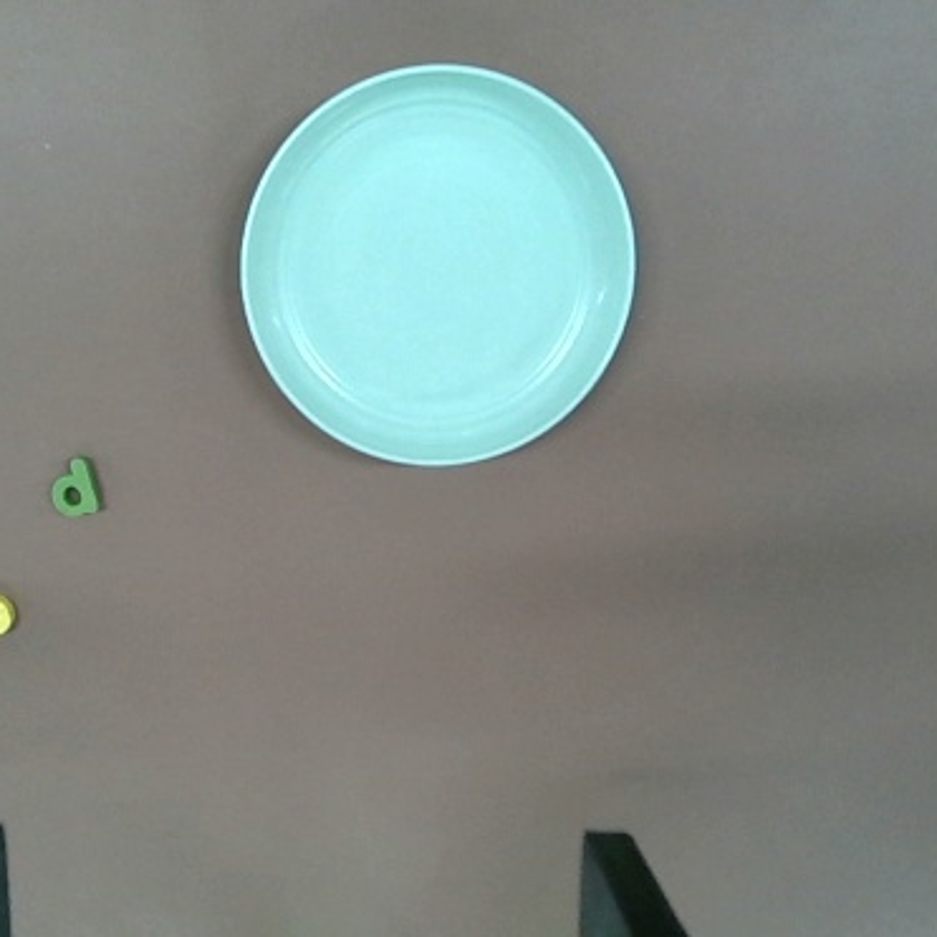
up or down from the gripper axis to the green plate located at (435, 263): up
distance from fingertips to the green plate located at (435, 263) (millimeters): 396
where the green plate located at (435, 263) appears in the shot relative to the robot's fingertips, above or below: above
